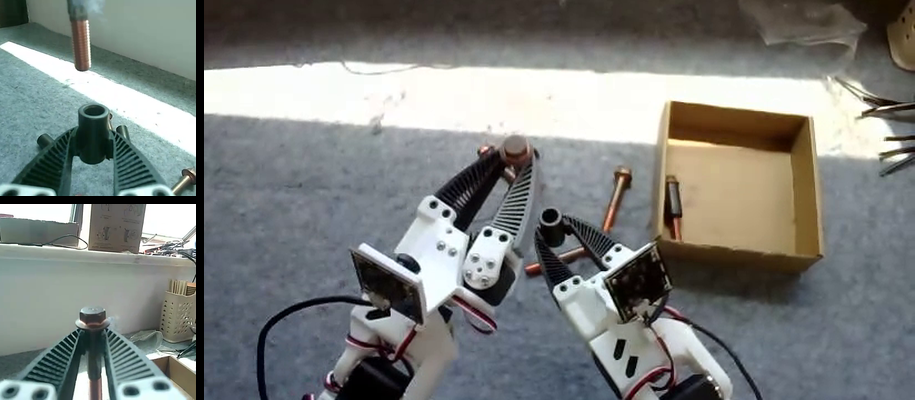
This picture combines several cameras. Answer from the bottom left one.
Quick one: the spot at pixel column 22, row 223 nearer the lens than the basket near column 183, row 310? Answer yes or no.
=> Yes.
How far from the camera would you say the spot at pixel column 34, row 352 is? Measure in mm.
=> It's about 486 mm away.
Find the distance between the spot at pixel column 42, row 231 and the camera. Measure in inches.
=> 17.0 in or so.
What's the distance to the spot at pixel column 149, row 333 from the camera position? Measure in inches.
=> That's 21.6 in.
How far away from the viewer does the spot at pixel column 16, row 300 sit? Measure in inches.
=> Somewhere near 17.3 in.
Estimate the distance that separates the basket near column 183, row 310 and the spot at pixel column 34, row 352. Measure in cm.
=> 45.7 cm
